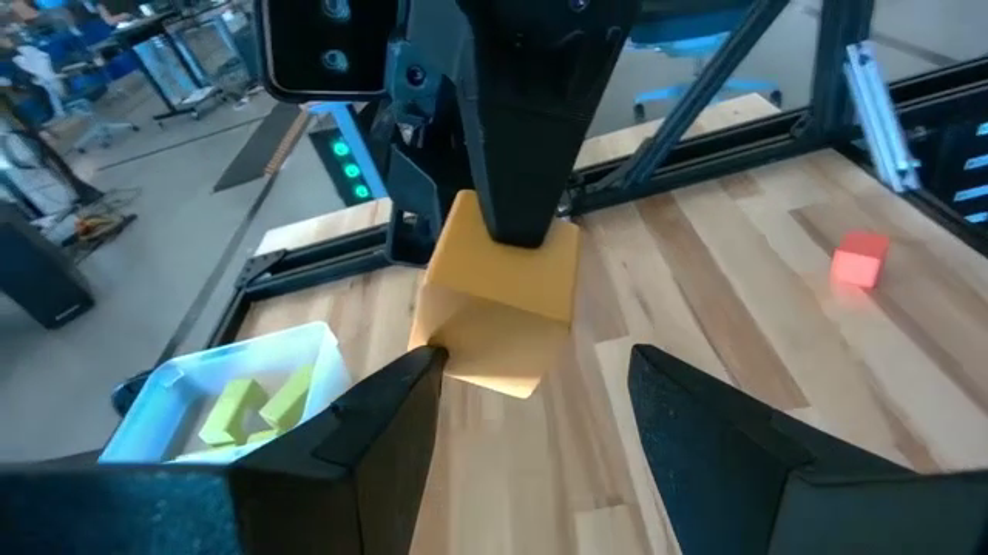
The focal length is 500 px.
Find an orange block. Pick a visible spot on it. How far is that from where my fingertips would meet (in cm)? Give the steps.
Where the fingertips would meet: pixel (543, 369), depth ≈ 11.0 cm
Orange block: pixel (499, 287), depth ≈ 10.4 cm
Forward = object depth − fingertip depth = 10.4 − 11.0 = -0.6 cm
Right of the fingertips ≈ -1.0 cm
Down from the fingertips ≈ -1.8 cm
Distance = √(forward² + right² + down²) = √((-0.6)² + (-1.0)² + (-1.8)²) = 2.1 cm
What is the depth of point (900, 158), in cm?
47.8
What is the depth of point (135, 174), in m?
4.376
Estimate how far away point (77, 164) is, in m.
4.754
